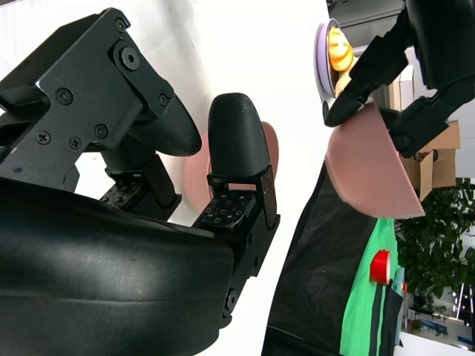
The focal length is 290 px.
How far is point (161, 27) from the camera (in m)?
0.306
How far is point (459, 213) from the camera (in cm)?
318.7
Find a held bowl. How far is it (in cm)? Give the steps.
Position in the image: (367, 174)
Opposite edges: (344, 122), (388, 217)
Span in pixels = √((388 - 344)² + (217 - 122)²) = 105 px
Actual span ≈ 10.1 cm
Distance = focal length · actual span / span in pixels = 290 · 10.1 / 105 = 27.9 cm
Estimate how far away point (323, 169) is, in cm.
99.1
